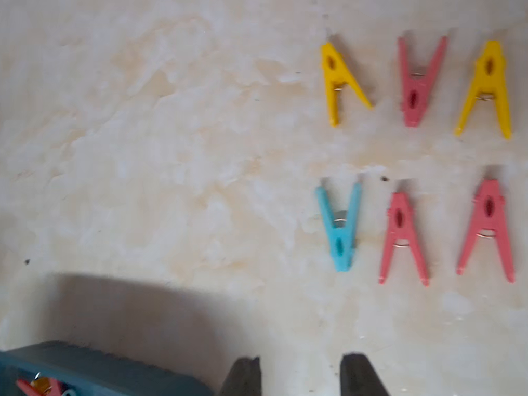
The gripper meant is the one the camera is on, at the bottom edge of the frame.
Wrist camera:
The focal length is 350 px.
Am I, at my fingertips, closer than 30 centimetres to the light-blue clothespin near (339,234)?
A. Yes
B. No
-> A.
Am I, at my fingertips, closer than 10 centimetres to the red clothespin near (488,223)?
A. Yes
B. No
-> B.
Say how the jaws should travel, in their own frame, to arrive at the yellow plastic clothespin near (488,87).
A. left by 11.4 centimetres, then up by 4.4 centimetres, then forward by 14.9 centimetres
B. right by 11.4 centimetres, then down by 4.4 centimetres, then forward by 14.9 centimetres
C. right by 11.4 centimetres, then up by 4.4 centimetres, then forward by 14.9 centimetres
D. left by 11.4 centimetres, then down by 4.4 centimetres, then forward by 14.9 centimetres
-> C.
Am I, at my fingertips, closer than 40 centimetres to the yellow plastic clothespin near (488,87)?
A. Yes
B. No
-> A.
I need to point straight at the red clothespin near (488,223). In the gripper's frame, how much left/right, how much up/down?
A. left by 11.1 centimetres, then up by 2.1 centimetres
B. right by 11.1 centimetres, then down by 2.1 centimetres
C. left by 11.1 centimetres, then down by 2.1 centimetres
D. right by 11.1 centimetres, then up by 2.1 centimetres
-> B.
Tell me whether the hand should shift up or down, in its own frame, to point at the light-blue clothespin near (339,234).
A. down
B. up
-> A.
